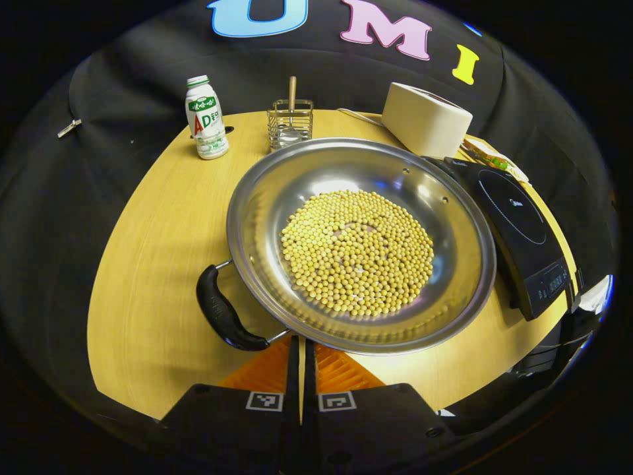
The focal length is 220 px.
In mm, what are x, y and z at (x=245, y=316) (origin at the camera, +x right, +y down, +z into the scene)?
(-70, 89, 191)

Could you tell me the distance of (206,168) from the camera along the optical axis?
33.5 centimetres

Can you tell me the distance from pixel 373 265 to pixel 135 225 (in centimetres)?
34.4

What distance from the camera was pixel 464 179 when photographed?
288mm

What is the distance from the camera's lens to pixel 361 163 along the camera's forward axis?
254mm

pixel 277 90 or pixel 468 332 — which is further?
pixel 277 90

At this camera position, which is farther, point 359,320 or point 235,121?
point 235,121

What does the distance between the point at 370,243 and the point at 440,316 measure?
0.116 metres

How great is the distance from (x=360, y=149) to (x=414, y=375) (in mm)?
301

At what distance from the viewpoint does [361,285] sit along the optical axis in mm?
201

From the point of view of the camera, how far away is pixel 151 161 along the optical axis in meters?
0.546

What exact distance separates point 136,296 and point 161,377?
117 mm

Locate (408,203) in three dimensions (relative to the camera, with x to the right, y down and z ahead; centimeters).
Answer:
(12.1, -5.1, 26.0)

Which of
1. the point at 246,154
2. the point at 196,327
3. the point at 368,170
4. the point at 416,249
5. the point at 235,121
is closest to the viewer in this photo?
the point at 196,327

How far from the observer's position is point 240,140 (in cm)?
40.2

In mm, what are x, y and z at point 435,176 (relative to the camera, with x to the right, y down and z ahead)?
(154, -89, 233)

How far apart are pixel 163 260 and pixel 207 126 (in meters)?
0.265

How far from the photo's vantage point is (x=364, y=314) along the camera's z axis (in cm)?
18.3

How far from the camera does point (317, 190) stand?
0.842 feet

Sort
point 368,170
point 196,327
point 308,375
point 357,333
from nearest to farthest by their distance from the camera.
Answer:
point 308,375 < point 357,333 < point 196,327 < point 368,170

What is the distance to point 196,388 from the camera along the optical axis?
0.189 ft

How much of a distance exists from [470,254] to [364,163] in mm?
180

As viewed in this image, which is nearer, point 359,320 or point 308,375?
point 308,375
